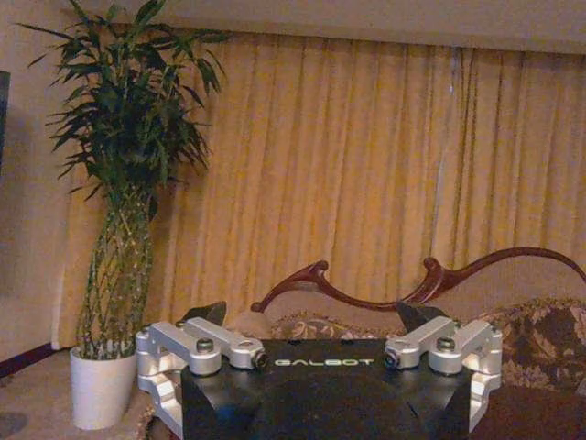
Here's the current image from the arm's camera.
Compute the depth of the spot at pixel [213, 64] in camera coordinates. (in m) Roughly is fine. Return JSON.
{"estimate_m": 2.47}
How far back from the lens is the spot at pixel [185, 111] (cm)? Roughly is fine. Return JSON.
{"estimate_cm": 191}
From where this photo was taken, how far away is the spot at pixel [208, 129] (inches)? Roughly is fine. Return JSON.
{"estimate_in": 97}
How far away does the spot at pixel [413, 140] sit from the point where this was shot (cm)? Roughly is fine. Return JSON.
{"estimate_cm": 236}
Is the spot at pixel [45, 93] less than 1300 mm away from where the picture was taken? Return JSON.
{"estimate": false}
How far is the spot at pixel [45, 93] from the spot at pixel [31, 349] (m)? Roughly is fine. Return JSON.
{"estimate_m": 1.64}
